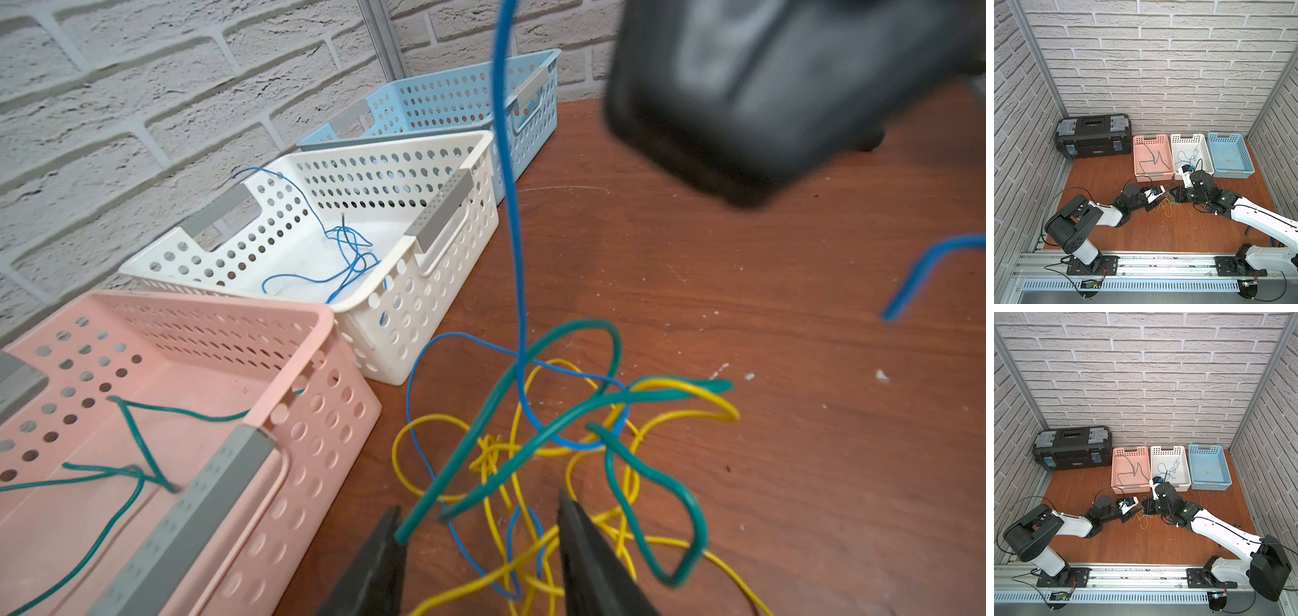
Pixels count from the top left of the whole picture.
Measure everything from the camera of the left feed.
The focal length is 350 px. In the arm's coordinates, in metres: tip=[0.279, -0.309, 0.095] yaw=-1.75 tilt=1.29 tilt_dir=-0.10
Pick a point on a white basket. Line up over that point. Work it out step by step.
White basket: at (427, 298)
Going straight down, the gripper lands at: (537, 581)
Error right in the image ≈ -0.056 m
Error up in the image ≈ 0.151 m
Image right, in the arm's axes = (cos(yaw), sin(yaw)) = (cos(-1.75), sin(-1.75)) = (-0.178, -0.984)
Image up, in the arm's axes = (-sin(yaw), cos(yaw)) = (0.984, -0.178)
Move = error right × image right + error up × image up = -0.056 × (-0.178, -0.984) + 0.151 × (0.984, -0.178) = (0.159, 0.028) m
Target = tip + move = (0.279, -0.309) + (0.159, 0.028) = (0.438, -0.281) m
Length of the move = √(0.159² + 0.028²) = 0.161 m
Lined up before moving (within 0.02 m)? 0.161 ≥ 0.02, so no
